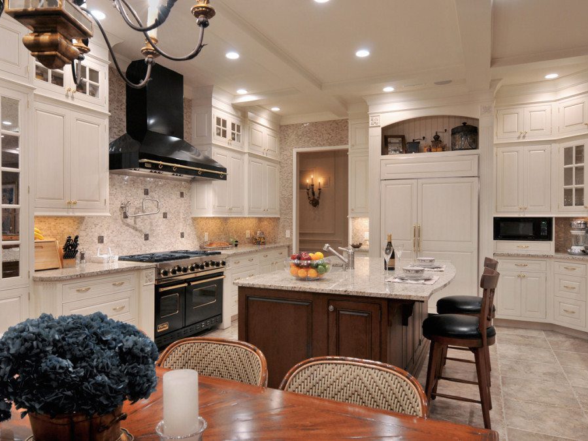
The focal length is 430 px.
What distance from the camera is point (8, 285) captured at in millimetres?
2866

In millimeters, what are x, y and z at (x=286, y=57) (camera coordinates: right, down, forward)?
(-77, -1607, 4278)

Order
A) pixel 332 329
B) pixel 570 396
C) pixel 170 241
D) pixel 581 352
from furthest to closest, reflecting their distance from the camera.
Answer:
pixel 170 241 > pixel 581 352 > pixel 570 396 > pixel 332 329

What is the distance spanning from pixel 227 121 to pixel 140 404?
4.82m

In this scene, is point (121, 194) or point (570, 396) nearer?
point (570, 396)

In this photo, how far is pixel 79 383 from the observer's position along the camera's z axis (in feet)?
2.77

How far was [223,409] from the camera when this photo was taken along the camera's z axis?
4.10 feet

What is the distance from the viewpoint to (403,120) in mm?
5709

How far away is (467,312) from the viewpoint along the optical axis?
3376mm

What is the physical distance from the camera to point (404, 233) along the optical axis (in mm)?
5595

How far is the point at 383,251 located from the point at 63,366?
5108 millimetres

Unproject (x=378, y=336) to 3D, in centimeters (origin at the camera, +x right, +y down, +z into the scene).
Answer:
(50, 69, 260)

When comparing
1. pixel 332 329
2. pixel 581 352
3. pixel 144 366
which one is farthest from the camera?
pixel 581 352

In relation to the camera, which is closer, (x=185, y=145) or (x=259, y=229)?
(x=185, y=145)

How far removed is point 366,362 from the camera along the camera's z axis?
1.49m

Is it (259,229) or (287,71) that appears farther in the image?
(259,229)

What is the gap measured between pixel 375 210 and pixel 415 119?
135 centimetres

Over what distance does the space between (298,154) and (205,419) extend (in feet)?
20.5

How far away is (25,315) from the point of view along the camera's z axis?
297 cm

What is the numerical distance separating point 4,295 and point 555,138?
18.7 ft

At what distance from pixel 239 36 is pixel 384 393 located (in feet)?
10.4

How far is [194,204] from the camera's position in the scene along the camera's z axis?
17.9 feet

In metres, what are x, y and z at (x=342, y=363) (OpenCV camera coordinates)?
(0.17, 0.50, 1.52)
